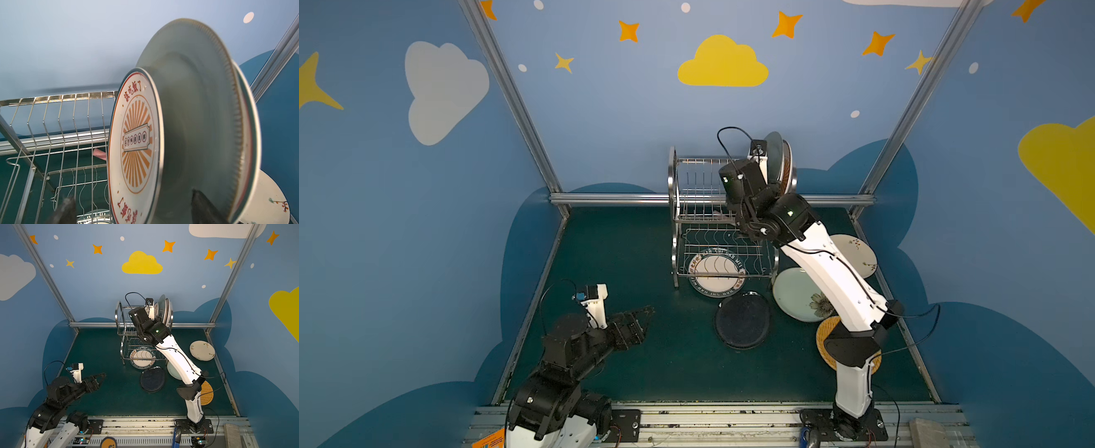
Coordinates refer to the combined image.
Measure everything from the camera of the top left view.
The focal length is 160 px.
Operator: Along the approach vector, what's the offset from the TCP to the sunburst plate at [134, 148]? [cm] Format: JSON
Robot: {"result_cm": 7.6}
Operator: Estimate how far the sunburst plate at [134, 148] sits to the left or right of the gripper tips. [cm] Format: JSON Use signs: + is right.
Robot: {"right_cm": 0.7}
